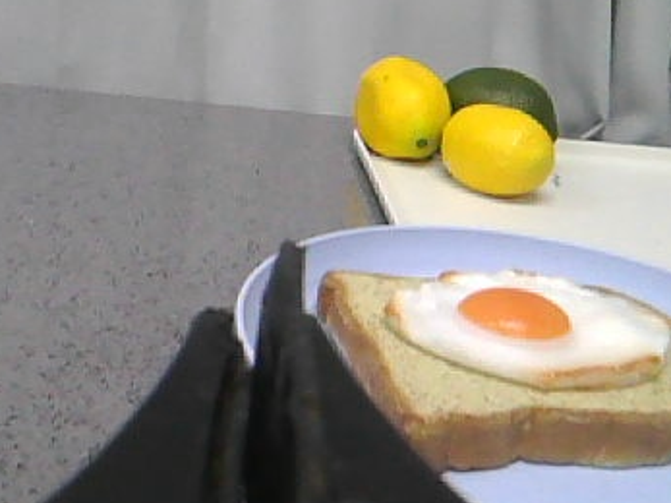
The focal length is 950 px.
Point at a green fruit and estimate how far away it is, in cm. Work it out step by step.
Position in the image: (478, 86)
Edge pixels: (449, 81), (556, 110)
Size in the image = √((556 − 449)² + (110 − 81)²) = 111 px
True size ≈ 7.6 cm
Depth = focal length × true size ÷ size in the image = 950 × 7.6 ÷ 111 = 65.0 cm
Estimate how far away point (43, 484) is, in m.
0.29
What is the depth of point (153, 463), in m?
0.08
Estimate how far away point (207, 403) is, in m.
0.10
